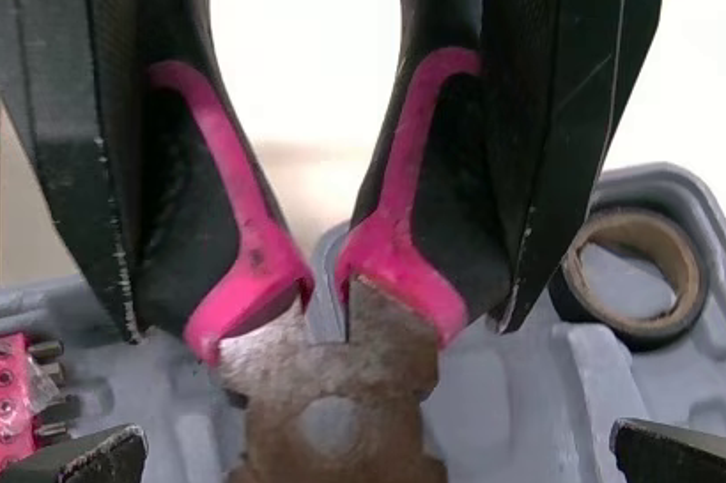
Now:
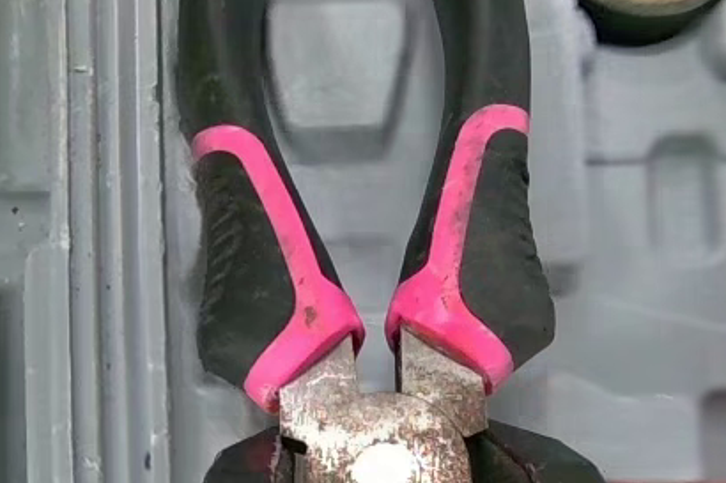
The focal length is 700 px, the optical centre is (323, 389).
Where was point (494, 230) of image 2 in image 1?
moved
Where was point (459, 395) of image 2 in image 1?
moved
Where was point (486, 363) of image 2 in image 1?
moved
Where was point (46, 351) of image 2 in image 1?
out of view
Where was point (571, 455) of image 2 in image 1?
on the gripper
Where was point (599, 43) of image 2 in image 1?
[632, 352]
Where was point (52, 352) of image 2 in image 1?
out of view
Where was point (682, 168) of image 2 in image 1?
[715, 424]
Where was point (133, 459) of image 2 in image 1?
out of view
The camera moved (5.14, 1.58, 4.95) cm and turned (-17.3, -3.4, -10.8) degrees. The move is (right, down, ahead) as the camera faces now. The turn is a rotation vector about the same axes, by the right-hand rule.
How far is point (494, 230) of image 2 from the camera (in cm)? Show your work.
Same point in image 1: it moved, so can't triangulate
Depth by eye ~ 9.1 cm
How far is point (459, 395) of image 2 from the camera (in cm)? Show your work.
Same point in image 1: it moved, so can't triangulate
Depth by eye ~ 8.8 cm
